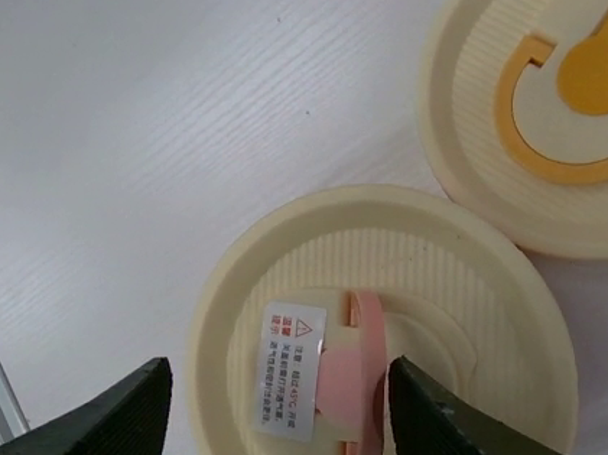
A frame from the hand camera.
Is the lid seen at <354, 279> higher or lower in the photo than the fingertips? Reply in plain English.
In the photo, the lid seen at <354, 279> appears higher than the fingertips.
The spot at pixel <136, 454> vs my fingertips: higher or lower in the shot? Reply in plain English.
In the shot, the spot at pixel <136, 454> appears lower than the fingertips.
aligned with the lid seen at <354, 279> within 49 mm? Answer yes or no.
yes
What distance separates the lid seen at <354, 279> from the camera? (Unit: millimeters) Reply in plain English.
About 165 mm from the camera.
